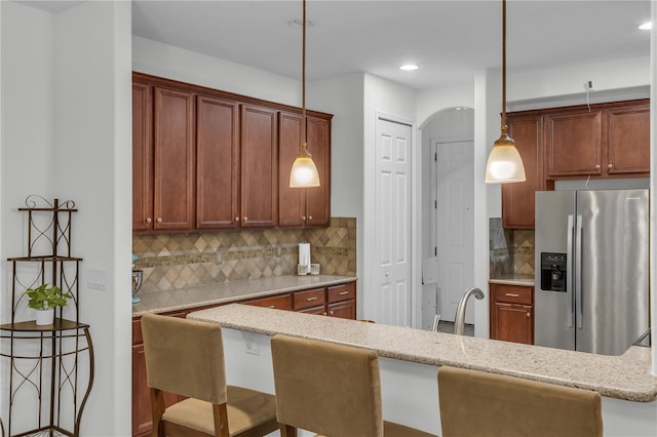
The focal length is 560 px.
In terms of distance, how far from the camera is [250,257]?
486 cm

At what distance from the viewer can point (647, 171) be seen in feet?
14.5

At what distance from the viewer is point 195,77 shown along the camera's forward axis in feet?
14.4

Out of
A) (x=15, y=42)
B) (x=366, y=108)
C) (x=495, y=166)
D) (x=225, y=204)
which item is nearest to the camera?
(x=495, y=166)

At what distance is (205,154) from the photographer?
4098 mm

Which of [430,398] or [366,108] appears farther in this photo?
[366,108]

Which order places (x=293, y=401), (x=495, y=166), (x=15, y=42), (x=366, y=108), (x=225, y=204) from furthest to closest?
(x=366, y=108), (x=225, y=204), (x=15, y=42), (x=495, y=166), (x=293, y=401)

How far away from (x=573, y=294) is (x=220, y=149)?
9.58 ft

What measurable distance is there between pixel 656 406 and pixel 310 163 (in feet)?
5.80

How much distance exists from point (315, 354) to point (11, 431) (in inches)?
99.2

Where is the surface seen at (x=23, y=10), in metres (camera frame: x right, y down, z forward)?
(-1.82, -1.24, 3.34)

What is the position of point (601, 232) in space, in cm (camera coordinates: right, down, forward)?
(205, 10, 422)

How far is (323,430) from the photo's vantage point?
1.82 meters

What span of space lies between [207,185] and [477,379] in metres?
2.97

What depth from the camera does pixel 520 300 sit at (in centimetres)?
479

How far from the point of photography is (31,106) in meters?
3.39

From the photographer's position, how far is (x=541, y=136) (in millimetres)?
4965

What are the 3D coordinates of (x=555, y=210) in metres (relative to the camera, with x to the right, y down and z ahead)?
(1.81, -0.06, 4.46)

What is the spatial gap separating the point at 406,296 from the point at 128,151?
324 centimetres

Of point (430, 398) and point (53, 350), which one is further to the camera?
point (53, 350)

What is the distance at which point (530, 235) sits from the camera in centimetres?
535

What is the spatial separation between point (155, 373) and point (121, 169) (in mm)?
1367

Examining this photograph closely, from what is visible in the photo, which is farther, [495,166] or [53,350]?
[53,350]
